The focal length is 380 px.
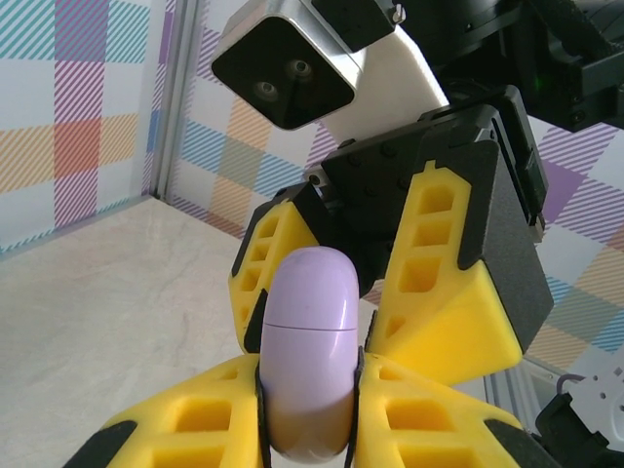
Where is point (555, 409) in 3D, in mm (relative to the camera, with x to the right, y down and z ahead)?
(274, 192, 418)

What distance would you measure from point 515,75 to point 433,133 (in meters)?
0.106

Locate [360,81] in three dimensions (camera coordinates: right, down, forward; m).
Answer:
(0.021, -0.059, 0.146)

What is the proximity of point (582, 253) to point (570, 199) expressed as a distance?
99mm

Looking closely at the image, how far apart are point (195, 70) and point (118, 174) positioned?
24.9 centimetres

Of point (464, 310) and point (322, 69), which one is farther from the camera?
point (322, 69)

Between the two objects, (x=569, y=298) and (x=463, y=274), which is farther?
(x=569, y=298)

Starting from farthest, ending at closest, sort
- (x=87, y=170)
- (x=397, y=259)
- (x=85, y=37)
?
(x=87, y=170)
(x=85, y=37)
(x=397, y=259)

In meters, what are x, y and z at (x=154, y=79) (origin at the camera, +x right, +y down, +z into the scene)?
(-0.282, -0.290, 0.707)

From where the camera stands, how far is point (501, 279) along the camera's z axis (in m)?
0.096

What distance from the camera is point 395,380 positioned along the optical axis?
77 millimetres

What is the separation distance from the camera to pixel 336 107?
0.444ft

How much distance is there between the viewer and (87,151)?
627 millimetres

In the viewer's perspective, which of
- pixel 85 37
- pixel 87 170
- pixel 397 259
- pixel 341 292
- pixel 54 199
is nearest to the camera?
pixel 341 292

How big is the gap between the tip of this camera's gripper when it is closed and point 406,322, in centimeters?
2.7

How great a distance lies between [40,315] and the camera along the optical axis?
0.465 m

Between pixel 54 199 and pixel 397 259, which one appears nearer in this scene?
pixel 397 259

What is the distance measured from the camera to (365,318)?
67.0 cm

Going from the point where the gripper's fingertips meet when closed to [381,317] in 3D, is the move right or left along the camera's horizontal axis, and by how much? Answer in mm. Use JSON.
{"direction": "right", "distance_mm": 19}

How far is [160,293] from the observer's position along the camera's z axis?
562 millimetres

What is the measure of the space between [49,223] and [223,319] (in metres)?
0.330

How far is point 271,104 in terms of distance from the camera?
5.52 inches

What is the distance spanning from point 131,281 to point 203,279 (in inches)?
4.27

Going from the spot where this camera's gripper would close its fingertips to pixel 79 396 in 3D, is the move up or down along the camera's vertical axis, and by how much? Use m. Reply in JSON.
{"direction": "down", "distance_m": 0.133}

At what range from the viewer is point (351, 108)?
0.156 metres

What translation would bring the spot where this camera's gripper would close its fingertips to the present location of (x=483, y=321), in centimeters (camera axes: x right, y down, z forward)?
(4.2, -1.4, 0.0)
